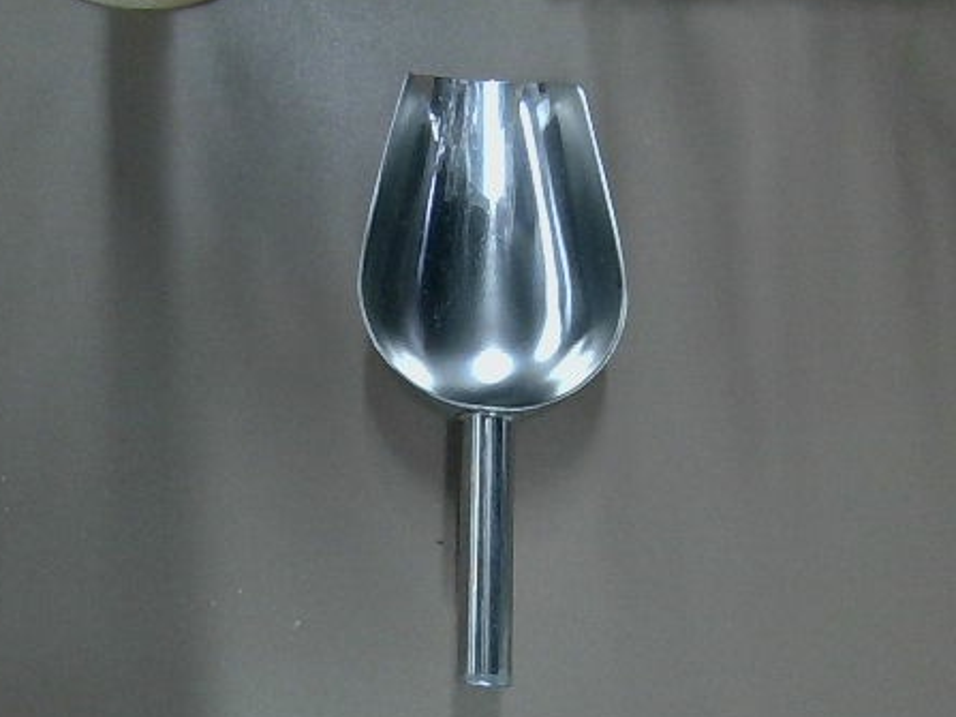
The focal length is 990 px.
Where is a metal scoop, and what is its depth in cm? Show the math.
Location: (490, 277)
Edges: (492, 80), (492, 688)
Size in pixels = 688 - 80 = 608 px
Actual size: about 23.1 cm
Distance = focal length * actual size / size in pixels = 990 * 23.1 / 608 = 37.6 cm
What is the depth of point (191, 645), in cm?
38.0
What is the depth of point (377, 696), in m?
0.382
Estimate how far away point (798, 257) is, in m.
0.398
